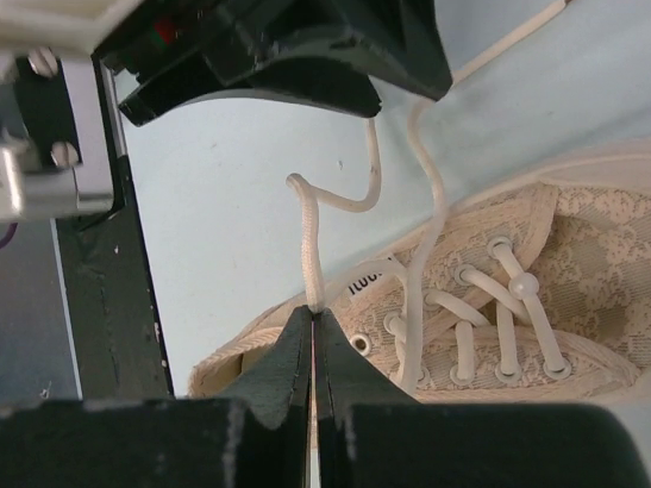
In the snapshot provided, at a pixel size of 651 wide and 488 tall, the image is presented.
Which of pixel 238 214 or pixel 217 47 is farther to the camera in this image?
pixel 238 214

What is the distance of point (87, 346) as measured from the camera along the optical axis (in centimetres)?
40.7

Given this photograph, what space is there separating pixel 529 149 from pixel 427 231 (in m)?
0.069

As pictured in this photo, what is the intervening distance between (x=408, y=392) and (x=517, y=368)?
0.039 m

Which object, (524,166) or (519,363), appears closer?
(519,363)

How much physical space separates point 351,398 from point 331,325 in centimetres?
4.6

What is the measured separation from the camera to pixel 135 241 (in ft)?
1.223

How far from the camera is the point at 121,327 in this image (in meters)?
0.379

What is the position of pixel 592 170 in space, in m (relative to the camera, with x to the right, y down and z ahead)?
(0.090, -0.025, 0.159)

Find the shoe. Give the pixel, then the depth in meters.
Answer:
(598, 273), 0.166 meters

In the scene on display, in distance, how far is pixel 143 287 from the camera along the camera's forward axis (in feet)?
1.198

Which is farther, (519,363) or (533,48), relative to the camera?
(533,48)

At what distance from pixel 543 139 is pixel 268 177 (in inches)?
6.33

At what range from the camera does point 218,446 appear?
3.2 cm

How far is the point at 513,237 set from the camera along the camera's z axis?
0.555 feet

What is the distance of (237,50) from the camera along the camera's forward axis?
0.405ft

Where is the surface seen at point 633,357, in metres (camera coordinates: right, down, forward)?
(0.100, 0.037, 0.150)

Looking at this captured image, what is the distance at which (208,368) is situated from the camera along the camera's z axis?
20.9 cm

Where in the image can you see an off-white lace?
(310, 237)
